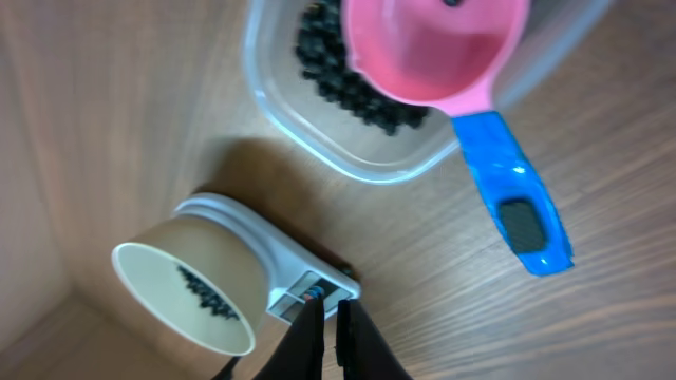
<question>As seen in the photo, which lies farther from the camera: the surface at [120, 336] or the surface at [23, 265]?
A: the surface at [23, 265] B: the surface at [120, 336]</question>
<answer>B</answer>
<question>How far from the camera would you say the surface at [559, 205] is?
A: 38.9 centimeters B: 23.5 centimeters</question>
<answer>B</answer>
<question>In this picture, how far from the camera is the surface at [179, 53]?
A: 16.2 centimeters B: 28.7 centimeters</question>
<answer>B</answer>
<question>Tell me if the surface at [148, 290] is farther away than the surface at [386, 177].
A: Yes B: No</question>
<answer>A</answer>
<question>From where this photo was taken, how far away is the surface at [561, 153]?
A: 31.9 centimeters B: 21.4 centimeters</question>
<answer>B</answer>
